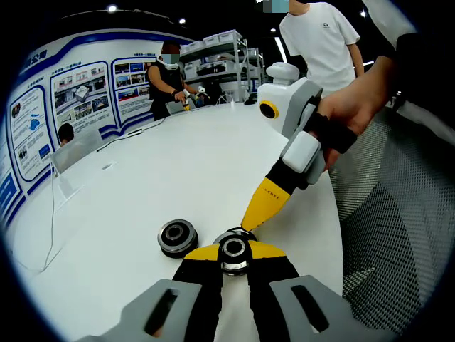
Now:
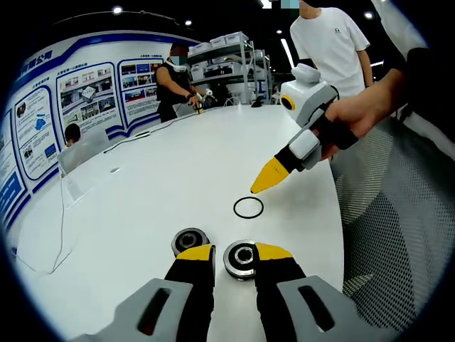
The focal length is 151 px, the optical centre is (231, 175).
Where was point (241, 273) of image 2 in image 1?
[231, 267]
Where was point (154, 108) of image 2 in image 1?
[147, 107]
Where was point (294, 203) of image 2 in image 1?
hidden
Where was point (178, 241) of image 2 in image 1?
[164, 234]
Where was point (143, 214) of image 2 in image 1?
[133, 208]
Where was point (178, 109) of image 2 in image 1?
[170, 107]
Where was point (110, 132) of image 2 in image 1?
[103, 131]
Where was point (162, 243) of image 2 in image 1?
[150, 237]
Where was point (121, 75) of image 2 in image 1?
[115, 73]
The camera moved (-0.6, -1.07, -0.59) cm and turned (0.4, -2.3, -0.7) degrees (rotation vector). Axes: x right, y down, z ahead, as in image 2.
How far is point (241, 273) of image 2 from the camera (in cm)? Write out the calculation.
Match in image 1: (231, 267)
Lens distortion: too large to triangulate
Estimated depth ≈ 11.4 cm
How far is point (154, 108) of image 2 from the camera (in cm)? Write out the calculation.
Match in image 1: (147, 107)
Lens distortion: too large to triangulate
Estimated depth ≈ 225.6 cm
